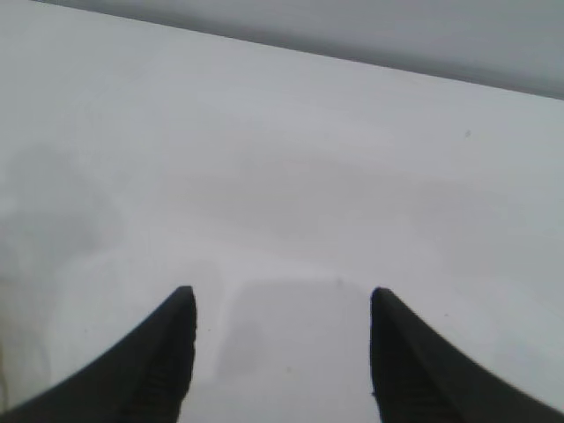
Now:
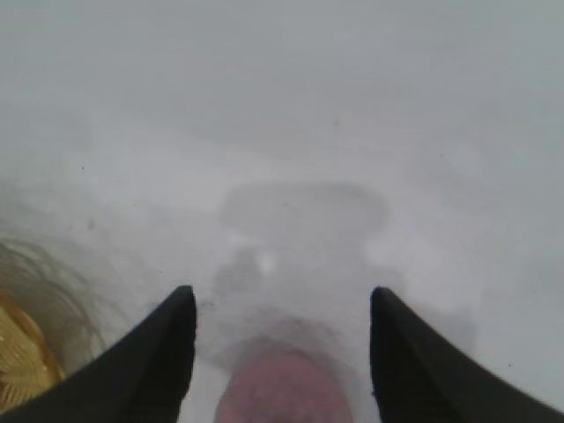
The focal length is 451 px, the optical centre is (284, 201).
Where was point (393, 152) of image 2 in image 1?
hidden
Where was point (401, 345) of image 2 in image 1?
on the gripper
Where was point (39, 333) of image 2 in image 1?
out of view
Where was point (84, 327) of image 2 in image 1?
out of view
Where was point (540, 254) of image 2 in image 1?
out of view
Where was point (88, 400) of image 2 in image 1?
on the gripper
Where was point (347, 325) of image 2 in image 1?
out of view
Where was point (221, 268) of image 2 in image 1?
out of view
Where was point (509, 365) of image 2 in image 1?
out of view
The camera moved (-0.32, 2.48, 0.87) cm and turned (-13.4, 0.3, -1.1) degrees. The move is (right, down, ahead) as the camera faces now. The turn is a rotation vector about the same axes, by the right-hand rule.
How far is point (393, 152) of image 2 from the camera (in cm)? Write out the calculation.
Match in image 1: hidden, so can't triangulate
Depth ≈ 22.9 cm
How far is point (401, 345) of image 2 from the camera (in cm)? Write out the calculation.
Match in image 1: it moves with the camera, so can't triangulate
Depth ≈ 9.6 cm
